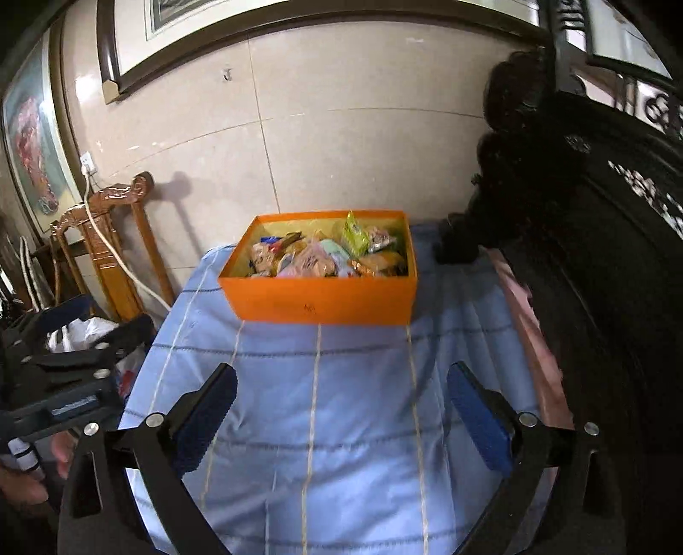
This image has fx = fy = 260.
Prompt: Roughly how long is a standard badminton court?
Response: About 13.4 metres

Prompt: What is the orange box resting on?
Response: The orange box is on a blue cloth with stripes.

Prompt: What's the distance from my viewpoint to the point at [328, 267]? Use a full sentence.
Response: From the viewpoint of this photo, the point at [328, 267] is 458 millimeters away.

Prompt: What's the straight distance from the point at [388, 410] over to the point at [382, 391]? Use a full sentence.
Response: The distance from the point at [388, 410] to the point at [382, 391] is 33 millimeters.

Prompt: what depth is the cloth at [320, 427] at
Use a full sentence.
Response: Relative to the camera, the cloth at [320, 427] sits at a depth of 344 millimeters.

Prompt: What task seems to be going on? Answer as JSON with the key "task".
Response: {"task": "picking up or handling packaged items from a box"}

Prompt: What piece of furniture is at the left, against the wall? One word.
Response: Chair

